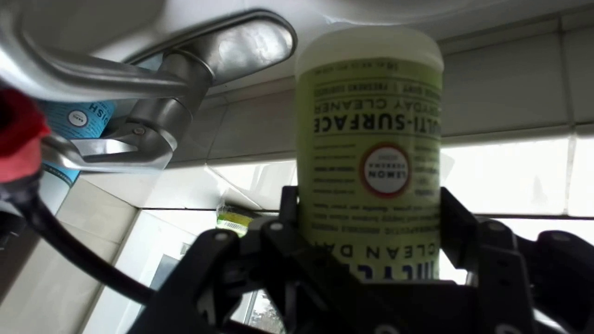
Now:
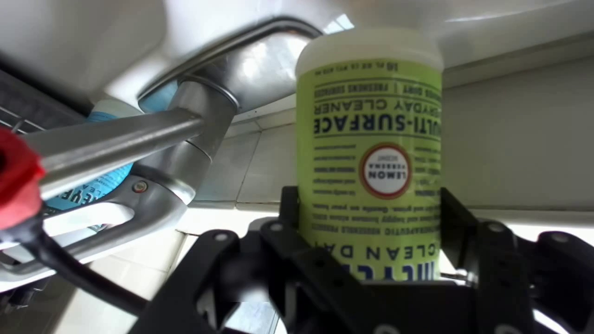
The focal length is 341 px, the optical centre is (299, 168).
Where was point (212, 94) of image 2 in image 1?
[194, 67]
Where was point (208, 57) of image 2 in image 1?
[196, 35]
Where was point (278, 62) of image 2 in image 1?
[255, 43]
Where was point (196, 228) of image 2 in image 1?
[155, 198]
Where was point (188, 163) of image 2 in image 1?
[175, 116]
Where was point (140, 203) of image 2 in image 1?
[141, 143]
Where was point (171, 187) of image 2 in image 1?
[163, 135]
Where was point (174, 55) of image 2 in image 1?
[163, 32]
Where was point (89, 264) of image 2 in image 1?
hidden
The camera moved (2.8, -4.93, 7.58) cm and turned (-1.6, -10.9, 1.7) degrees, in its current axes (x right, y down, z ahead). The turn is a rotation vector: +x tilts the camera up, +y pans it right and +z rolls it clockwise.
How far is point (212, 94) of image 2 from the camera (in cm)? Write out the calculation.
Same point in image 1: (194, 67)
Lens distortion: small
With the camera's turn undone = (194, 67) rotated by (1.6, 10.9, -1.7) degrees = (258, 63)
Shift in x = 258 - 212 = 46 px
Pixels from centre = 258 - 299 = -41 px
Depth = (focal length * move right - pixels from centre * move ahead) / shift = (341 * 2.8 - (-41) * 7.58) / 46 = (954.8 - (-310.78)) / 46 = 1265.58 / 46 = 27.5 cm
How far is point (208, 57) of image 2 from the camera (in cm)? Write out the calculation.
Same point in image 1: (196, 35)
Lens distortion: small
With the camera's turn undone = (196, 35) rotated by (1.6, 10.9, -1.7) degrees = (259, 31)
Shift in x = 259 - 208 = 51 px
Pixels from centre = 259 - 299 = -40 px
Depth = (focal length * move right - pixels from centre * move ahead) / shift = (341 * 2.8 - (-40) * 7.58) / 51 = (954.8 - (-303.2)) / 51 = 1258 / 51 = 24.7 cm
